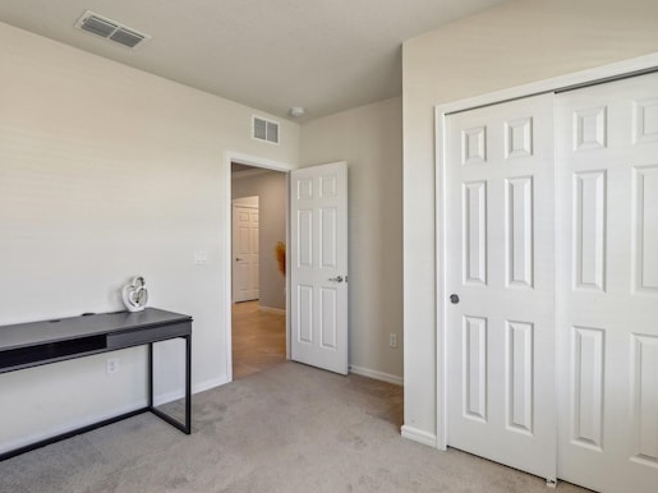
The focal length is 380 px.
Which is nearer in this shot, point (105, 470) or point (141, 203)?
point (105, 470)

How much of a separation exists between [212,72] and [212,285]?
1757 mm

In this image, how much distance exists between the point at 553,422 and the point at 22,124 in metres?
3.55

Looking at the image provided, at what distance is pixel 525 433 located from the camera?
200cm

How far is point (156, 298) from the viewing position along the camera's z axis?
312 cm

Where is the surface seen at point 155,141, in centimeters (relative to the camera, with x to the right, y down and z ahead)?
(-135, -83, 310)

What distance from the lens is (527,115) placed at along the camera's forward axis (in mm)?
1973

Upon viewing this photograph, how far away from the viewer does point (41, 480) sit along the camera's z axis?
7.07 feet

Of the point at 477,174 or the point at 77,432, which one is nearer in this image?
the point at 477,174

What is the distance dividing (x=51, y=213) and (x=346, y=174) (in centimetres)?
230

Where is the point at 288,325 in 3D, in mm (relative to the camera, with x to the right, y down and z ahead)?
(-432, 860, 4198)

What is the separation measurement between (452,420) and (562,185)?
1.51 metres

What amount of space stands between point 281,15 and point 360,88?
45.8 inches

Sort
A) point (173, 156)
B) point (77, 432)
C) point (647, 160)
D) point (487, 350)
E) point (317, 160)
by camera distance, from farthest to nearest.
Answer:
point (317, 160) > point (173, 156) > point (77, 432) > point (487, 350) > point (647, 160)

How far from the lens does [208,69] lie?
116 inches

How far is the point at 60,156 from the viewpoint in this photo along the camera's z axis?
2645 mm

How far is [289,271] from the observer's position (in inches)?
164

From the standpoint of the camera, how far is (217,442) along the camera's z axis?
8.11 feet

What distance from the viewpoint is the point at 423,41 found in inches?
93.0

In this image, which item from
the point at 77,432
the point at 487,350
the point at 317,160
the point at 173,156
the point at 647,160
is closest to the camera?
the point at 647,160

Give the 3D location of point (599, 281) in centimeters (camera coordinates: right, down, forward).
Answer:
(137, 18, 180)

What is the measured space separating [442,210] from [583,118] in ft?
2.80

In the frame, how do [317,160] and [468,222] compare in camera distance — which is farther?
[317,160]
